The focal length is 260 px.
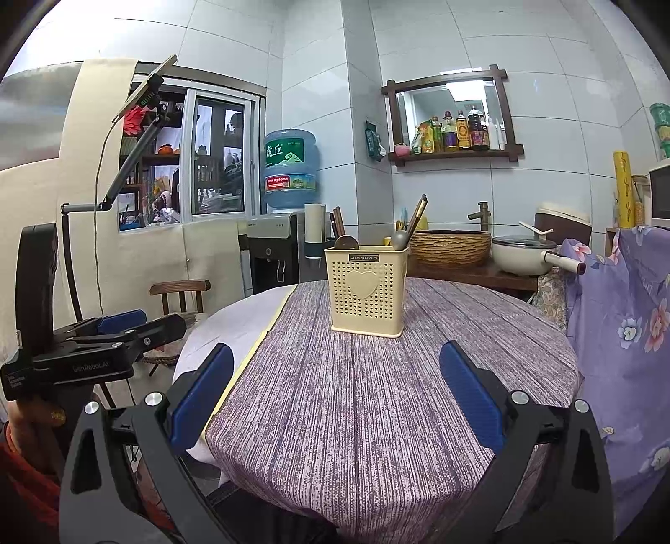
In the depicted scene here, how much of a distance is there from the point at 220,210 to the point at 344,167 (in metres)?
0.652

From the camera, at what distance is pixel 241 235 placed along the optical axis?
1233 millimetres

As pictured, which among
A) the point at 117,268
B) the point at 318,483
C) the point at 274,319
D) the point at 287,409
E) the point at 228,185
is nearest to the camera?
the point at 318,483

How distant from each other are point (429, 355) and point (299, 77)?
5.173 feet

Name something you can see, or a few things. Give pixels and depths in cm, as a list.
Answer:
- woven basket [450,247]: 92.3 cm
- pan [523,253]: 71.7 cm
- metal spoon [399,238]: 44.6 cm
- round table [377,410]: 25.6 cm
- cream perforated utensil holder [366,290]: 43.8 cm

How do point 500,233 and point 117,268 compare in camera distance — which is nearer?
point 117,268

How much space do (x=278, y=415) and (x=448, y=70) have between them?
1712 mm

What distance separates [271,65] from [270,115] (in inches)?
15.43

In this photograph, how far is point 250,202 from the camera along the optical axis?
4.246 ft

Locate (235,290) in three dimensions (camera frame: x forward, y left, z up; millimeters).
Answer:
(1226, 503, -102)

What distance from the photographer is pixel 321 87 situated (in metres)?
1.138

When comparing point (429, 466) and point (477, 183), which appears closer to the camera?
point (429, 466)

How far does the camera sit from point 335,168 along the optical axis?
1.196 meters

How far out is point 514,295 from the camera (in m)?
0.787

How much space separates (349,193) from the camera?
118.0cm

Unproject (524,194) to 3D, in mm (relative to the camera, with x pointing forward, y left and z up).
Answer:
(1007, -957, 385)

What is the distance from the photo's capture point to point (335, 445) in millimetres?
207

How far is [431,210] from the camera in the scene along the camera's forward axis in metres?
1.339
